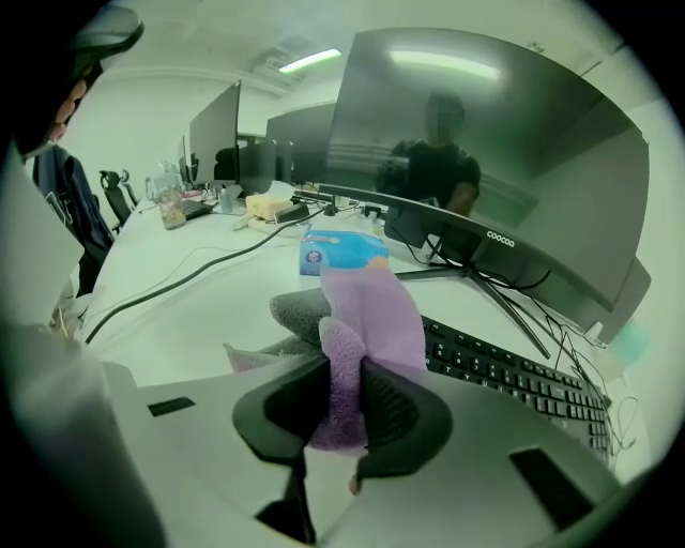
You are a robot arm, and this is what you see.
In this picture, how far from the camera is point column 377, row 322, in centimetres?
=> 11.2 centimetres
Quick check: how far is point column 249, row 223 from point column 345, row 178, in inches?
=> 12.9 inches
